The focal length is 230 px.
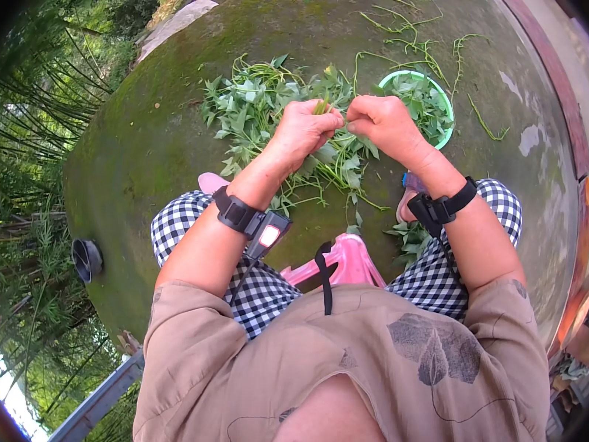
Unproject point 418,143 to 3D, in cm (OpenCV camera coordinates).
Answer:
(15.6, -9.9, 24.6)

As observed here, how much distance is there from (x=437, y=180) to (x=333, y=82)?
60.8 centimetres

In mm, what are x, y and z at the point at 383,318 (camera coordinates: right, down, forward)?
(99, 109, 223)

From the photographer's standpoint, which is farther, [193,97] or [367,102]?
[193,97]

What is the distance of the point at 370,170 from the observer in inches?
28.68

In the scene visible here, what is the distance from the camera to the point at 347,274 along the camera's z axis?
56.1cm

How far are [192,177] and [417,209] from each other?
80.4 cm

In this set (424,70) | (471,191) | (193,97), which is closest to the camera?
(471,191)

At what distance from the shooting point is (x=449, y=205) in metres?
0.245

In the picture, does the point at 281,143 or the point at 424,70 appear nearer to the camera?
the point at 281,143

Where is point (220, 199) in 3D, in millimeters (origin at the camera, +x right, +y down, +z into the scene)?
(-94, -28, 278)

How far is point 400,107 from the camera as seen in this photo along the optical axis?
9.40 inches

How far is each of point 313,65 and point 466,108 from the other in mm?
628

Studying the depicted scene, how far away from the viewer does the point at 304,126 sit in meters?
0.265

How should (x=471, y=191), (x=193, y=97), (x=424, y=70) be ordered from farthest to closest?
(x=193, y=97) > (x=424, y=70) > (x=471, y=191)

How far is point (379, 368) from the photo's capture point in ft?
0.589

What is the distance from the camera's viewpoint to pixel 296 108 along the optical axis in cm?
27.0

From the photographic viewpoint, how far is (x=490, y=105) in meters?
0.593

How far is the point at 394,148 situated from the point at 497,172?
0.821 metres

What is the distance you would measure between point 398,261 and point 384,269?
6.2 centimetres

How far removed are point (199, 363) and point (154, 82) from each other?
116.6 centimetres

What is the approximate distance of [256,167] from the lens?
0.897 ft
